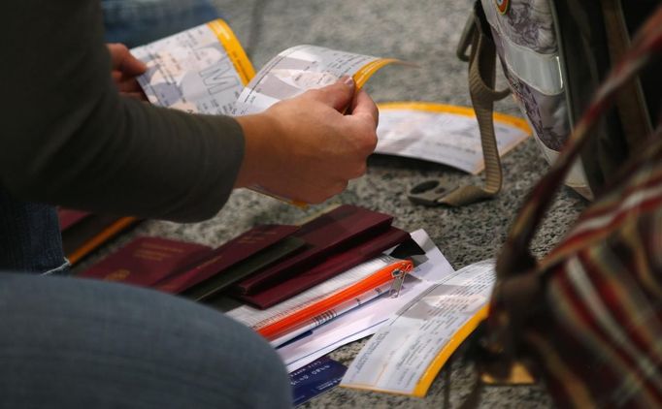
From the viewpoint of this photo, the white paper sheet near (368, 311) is 100.5 cm away.
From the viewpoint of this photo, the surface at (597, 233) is 69.2 cm away.
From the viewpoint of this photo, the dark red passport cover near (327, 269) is 102.2 cm away.
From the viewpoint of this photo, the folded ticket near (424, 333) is 94.9 cm away.
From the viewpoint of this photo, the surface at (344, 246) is 104.1 cm away.
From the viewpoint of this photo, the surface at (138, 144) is 79.2 cm away.
